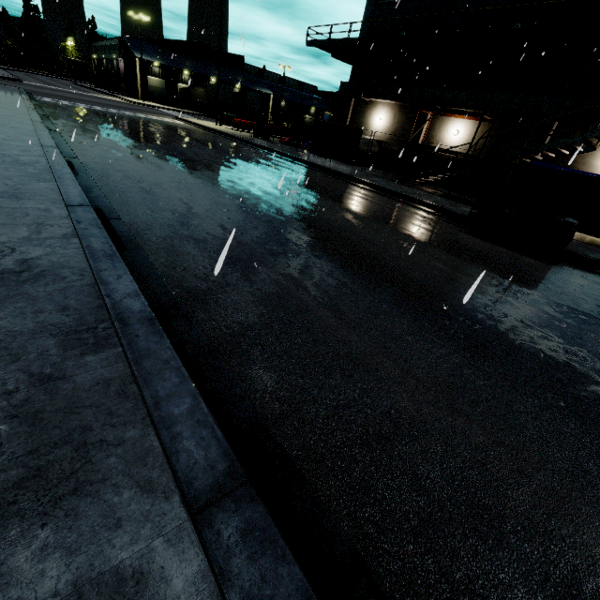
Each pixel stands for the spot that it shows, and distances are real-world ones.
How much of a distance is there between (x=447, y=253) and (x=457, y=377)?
192 inches

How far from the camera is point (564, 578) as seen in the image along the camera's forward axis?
71.4 inches

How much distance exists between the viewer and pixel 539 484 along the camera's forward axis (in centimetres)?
234

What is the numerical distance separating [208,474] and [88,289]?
2288mm

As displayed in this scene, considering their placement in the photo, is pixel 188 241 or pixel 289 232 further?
pixel 289 232

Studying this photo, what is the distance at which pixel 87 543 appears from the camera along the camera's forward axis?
1342 mm

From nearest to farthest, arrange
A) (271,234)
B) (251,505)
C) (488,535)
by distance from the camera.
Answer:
(251,505)
(488,535)
(271,234)

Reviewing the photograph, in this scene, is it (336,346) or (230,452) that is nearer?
(230,452)

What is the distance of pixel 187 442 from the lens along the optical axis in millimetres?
1791

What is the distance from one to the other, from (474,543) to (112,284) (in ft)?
11.9

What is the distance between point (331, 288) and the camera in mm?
4539

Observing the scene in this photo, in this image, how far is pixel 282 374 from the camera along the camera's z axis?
111 inches

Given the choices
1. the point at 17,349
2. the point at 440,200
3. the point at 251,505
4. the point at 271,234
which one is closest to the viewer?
the point at 251,505

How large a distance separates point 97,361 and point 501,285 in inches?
268

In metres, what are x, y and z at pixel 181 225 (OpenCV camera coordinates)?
(-2.21, -1.39, 5.59)

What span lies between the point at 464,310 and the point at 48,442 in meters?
5.08

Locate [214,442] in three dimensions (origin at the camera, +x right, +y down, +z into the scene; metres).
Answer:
(-0.52, 0.87, 1.82)

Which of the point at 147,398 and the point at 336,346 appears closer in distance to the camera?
the point at 147,398

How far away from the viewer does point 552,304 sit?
5.72 meters

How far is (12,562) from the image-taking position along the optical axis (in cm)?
125

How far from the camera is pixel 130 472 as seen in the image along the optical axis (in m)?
1.62

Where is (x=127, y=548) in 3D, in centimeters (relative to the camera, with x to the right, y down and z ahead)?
(-78, 112, 135)

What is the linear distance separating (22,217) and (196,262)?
7.48ft
